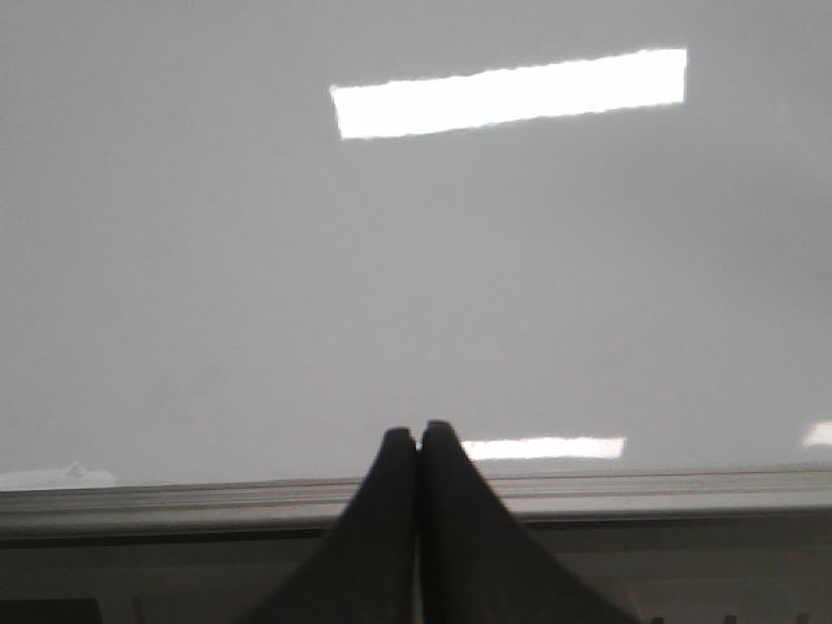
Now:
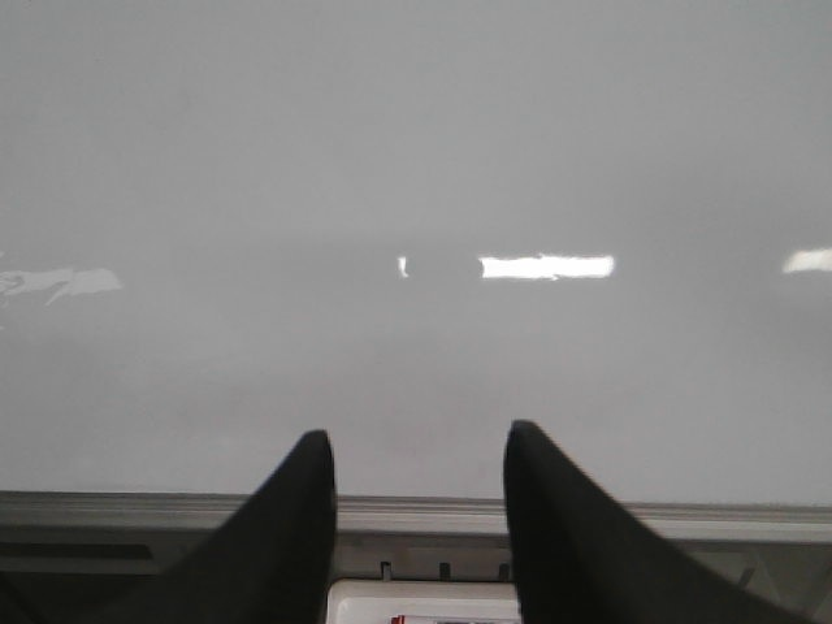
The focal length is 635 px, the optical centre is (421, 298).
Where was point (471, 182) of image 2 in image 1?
[447, 154]
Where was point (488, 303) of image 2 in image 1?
[470, 264]
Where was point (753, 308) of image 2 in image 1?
[736, 255]
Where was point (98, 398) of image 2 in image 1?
[66, 382]
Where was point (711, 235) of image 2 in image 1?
[682, 189]
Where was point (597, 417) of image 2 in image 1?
[593, 376]
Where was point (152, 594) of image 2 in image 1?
on the gripper
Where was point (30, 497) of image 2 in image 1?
out of view
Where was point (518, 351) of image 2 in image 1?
[504, 310]
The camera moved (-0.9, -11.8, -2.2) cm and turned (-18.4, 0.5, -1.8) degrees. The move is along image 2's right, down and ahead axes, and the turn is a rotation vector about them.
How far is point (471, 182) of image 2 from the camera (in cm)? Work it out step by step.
Same point in image 1: (447, 154)
Lens distortion: small
Without the rotation = (447, 154) rotated by (18.4, -0.5, 1.8) degrees = (453, -85)
Shift in y = -85 - 182 = -267 px
Pixels from centre = -85 - 298 = -383 px
Depth = (focal length × move down - pixels from centre × move ahead) / shift = (635 × (-11.8) - (-383) × (-2.2)) / (-267) = (-7493 - 842.6) / (-267) = -8335.6 / (-267) = 31.2 cm
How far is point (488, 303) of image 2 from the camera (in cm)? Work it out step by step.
Same point in image 1: (470, 264)
Lens distortion: small
Without the rotation = (470, 264) rotated by (18.4, -0.5, 1.8) degrees = (472, 50)
Shift in y = 50 - 303 = -253 px
Pixels from centre = 50 - 298 = -248 px
Depth = (focal length × move down - pixels from centre × move ahead) / shift = (635 × (-11.8) - (-248) × (-2.2)) / (-253) = (-7493 - 545.6) / (-253) = -8038.6 / (-253) = 31.8 cm
